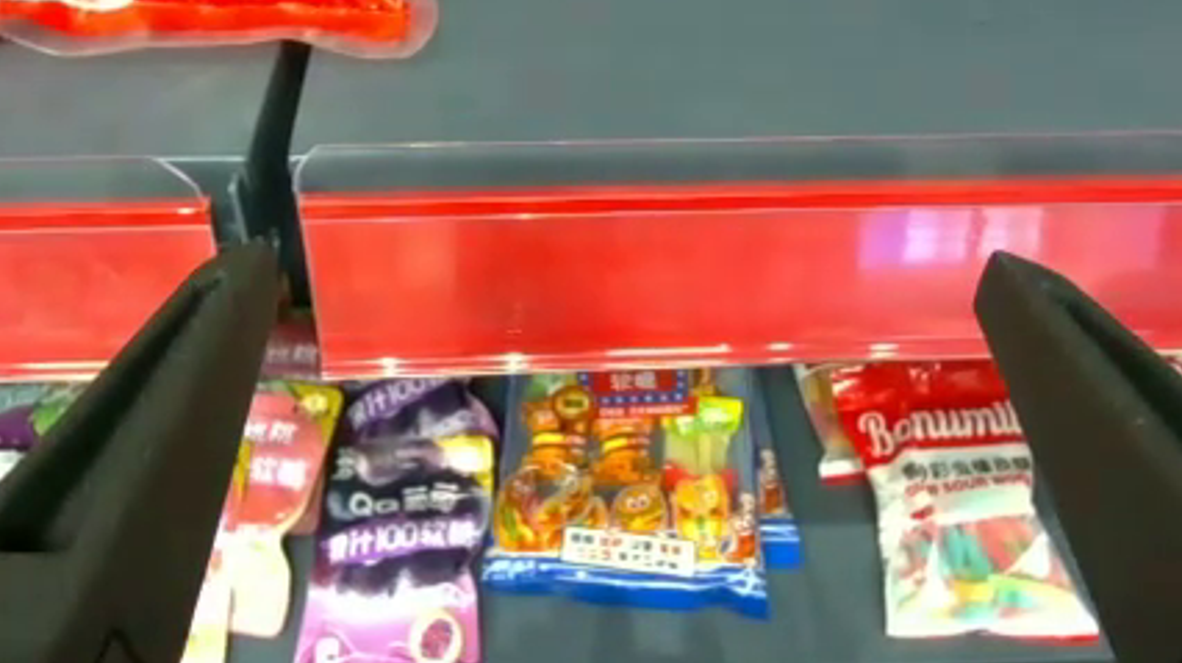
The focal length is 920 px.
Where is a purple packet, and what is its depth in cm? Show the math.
Position in the image: (389, 617)
Endpoints: (315, 563), (473, 571)
Apparent size = sqrt((473 - 315)**2 + (571 - 563)**2) = 158 px
Physical size ~ 8.9 cm
Distance from the camera = focal length * physical size / apparent size = 920 * 8.9 / 158 = 51.8 cm
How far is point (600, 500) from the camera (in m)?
0.493
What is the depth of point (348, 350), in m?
0.180
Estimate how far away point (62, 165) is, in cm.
16.1
